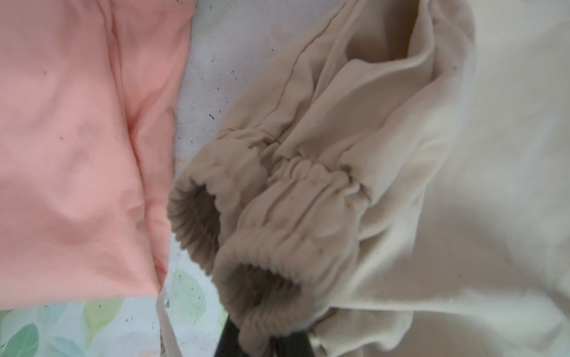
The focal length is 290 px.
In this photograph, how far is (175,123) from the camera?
198mm

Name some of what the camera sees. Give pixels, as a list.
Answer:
- white drawstring (171,338)

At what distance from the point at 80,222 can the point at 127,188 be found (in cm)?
3.7

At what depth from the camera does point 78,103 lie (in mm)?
158

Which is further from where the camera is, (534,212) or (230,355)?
(534,212)

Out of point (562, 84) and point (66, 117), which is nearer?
point (66, 117)

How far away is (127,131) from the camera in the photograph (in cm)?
17.4

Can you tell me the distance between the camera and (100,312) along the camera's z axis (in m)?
0.235

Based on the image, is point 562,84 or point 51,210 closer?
point 51,210

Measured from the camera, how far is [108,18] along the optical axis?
15.0 centimetres

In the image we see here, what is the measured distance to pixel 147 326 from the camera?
24.6cm

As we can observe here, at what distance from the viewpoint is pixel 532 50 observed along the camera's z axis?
0.669 ft

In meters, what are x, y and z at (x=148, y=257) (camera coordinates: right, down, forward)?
(-0.093, 0.049, 0.196)

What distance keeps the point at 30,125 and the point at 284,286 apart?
0.605 feet

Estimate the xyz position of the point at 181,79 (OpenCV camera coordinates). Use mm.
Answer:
(-72, -65, 190)

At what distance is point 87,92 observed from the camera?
156 mm

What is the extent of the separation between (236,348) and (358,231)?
0.137 ft

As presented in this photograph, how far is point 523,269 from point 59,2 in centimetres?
34.5
